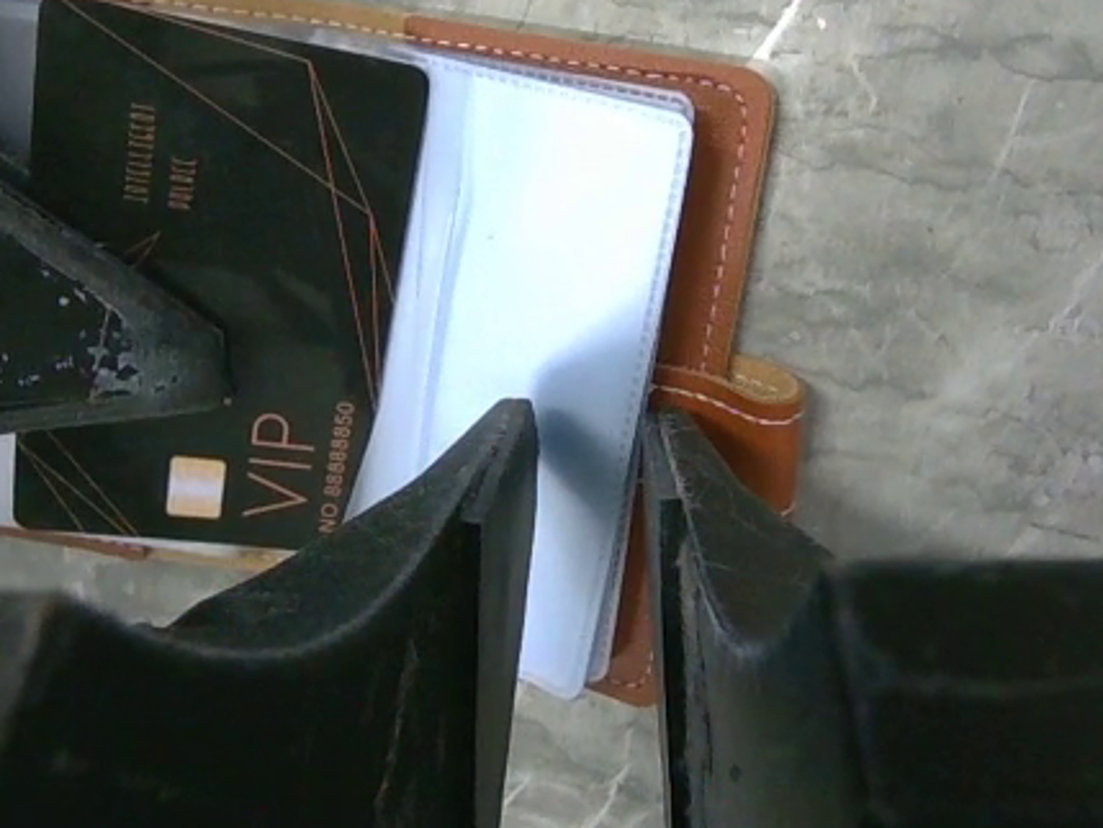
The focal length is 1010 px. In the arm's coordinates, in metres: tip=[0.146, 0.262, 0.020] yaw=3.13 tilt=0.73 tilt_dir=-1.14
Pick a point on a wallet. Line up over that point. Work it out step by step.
Wallet: at (744, 399)
Spot straight below the gripper: (610, 415)
Error right in the image ~ 0.019 m
Error up in the image ~ 0.003 m
Image right, in the arm's axes = (cos(yaw), sin(yaw)) = (cos(3.13), sin(3.13)) = (-1.000, 0.012)
Image up, in the arm's axes = (-sin(yaw), cos(yaw)) = (-0.012, -1.000)
Move = error right * image right + error up * image up = 0.019 * (-1.000, 0.012) + 0.003 * (-0.012, -1.000) = (-0.019, -0.003) m
New position = tip + move = (0.146, 0.262) + (-0.019, -0.003) = (0.127, 0.259) m
Distance to move = sqrt((-0.019)**2 + (-0.003)**2) = 0.019 m
Already lined up (within 0.02 m)? 0.019 < 0.02, so yes
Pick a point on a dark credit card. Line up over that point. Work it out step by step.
Dark credit card: at (240, 163)
Spot straight below the gripper: (610, 415)
Error right in the image ~ -0.055 m
Error up in the image ~ 0.036 m
Image right, in the arm's axes = (cos(yaw), sin(yaw)) = (cos(3.13), sin(3.13)) = (-1.000, 0.012)
Image up, in the arm's axes = (-sin(yaw), cos(yaw)) = (-0.012, -1.000)
Move = error right * image right + error up * image up = -0.055 * (-1.000, 0.012) + 0.036 * (-0.012, -1.000) = (0.055, -0.037) m
New position = tip + move = (0.146, 0.262) + (0.055, -0.037) = (0.201, 0.225) m
Distance to move = sqrt(0.055**2 + (-0.037)**2) = 0.066 m
Already lined up (within 0.02 m)? 0.066 >= 0.02, so no
